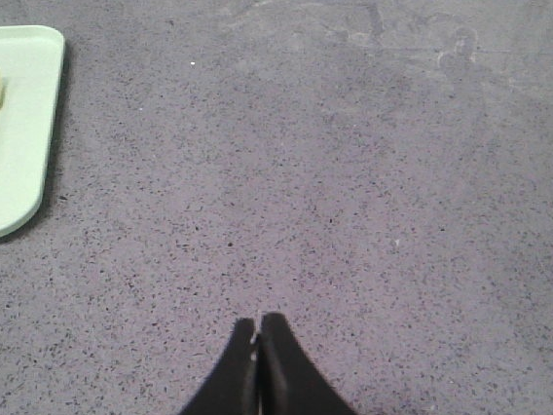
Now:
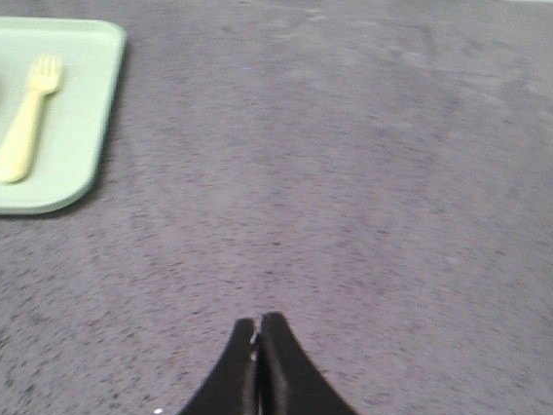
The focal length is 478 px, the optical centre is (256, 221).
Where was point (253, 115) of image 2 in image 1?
[201, 113]
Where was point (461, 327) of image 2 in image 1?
[409, 309]
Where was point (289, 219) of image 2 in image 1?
[241, 218]
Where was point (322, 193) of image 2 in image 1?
[273, 188]
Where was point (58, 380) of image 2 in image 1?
[24, 406]
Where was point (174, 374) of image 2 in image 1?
[138, 388]
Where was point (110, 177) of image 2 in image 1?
[60, 193]
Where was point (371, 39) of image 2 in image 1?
[315, 20]
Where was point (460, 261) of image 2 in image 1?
[407, 243]
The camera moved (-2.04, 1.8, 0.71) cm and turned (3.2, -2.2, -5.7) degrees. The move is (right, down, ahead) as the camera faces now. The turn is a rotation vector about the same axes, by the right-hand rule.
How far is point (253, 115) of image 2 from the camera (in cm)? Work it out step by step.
Match in image 1: (201, 113)
Lens distortion: small
Without the rotation = (201, 113) rotated by (-3.2, 2.2, 5.7) degrees = (230, 137)
Shift in x = 230 - 253 = -23 px
Pixels from centre = 230 - 256 = -26 px
Depth = (focal length * move right - pixels from centre * move ahead) / shift = (478 * (-2.04) - (-26) * 0.71) / (-23) = (-975.12 - (-18.46)) / (-23) = -956.66 / (-23) = 41.6 cm
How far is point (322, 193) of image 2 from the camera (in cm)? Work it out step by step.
Match in image 1: (273, 188)
Lens distortion: small
Without the rotation = (273, 188) rotated by (-3.2, 2.2, 5.7) degrees = (293, 217)
Shift in x = 293 - 322 = -29 px
Pixels from centre = 293 - 256 = 37 px
Depth = (focal length * move right - pixels from centre * move ahead) / shift = (478 * (-2.04) - 37 * 0.71) / (-29) = (-975.12 - 26.27) / (-29) = -1001.39 / (-29) = 34.5 cm
